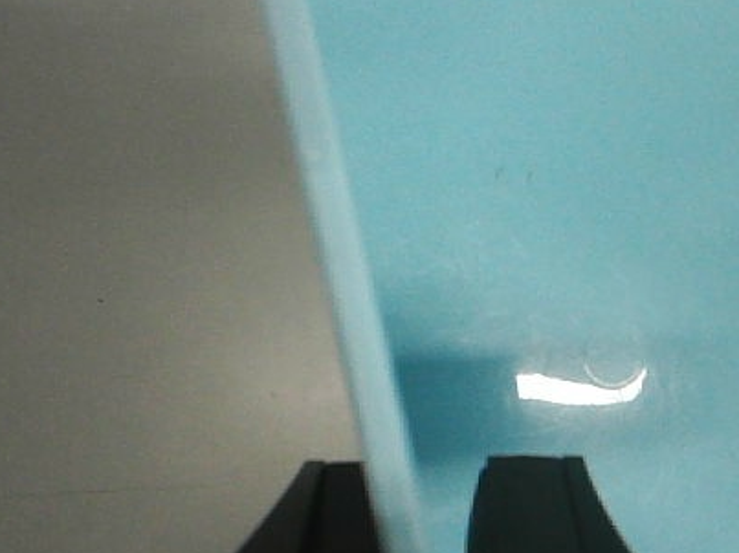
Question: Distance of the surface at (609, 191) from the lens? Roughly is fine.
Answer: 17 centimeters

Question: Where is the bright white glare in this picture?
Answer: on the blue surface inside the rim

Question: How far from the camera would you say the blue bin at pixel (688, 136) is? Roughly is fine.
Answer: 18 centimeters

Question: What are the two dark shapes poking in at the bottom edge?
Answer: the gripper's fingers

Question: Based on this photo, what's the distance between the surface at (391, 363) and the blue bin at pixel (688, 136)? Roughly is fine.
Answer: 7 centimeters

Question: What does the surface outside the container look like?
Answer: It is a plain, smooth, greyish-beige surface with a few tiny specks.

